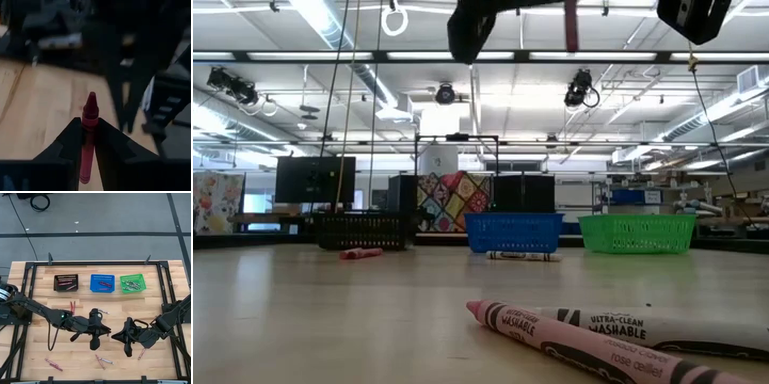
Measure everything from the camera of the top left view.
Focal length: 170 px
Query: Please say distance from gripper finger tip until the red crayon located at [88, 127].
Result: 1.7 cm
